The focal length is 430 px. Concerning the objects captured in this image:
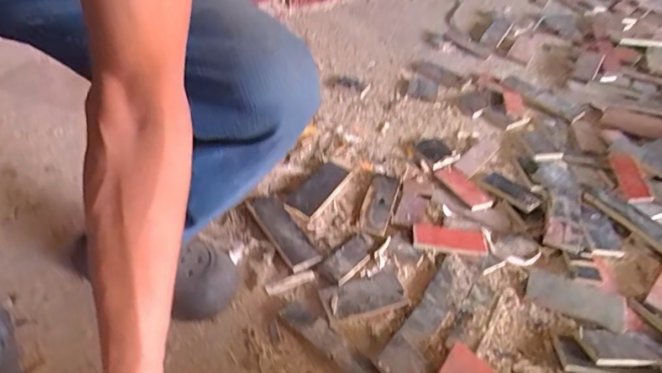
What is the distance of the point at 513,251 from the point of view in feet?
2.718

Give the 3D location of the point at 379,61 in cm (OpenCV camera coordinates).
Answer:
(16.1, -41.5, 143.9)

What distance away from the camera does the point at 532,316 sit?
74.4 cm

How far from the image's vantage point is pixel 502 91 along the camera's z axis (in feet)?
4.328

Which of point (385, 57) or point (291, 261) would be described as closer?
point (291, 261)

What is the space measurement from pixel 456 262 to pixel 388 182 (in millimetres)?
239

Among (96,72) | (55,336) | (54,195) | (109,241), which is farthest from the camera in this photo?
(54,195)

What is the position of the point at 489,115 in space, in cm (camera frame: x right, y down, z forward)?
(47.2, -21.2, 128.8)

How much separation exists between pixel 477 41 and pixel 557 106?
19.14 inches

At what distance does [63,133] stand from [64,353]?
0.540 meters

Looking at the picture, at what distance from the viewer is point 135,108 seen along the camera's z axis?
11.50 inches

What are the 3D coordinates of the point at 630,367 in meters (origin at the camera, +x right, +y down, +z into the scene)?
(0.463, 0.279, 0.667)

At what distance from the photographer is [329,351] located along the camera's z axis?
0.633m

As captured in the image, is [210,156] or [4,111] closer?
[210,156]

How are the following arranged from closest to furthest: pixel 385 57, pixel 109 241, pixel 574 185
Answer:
pixel 109 241 < pixel 574 185 < pixel 385 57

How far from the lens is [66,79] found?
1.104m

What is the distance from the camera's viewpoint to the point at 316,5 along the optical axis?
1.680 meters

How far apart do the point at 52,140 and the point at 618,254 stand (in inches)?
47.88

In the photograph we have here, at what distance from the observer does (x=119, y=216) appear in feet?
1.058

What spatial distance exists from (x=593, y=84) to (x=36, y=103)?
152.5cm

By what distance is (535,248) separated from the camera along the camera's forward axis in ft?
2.811

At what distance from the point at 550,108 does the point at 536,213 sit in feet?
1.612

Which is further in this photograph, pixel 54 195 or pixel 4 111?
pixel 4 111
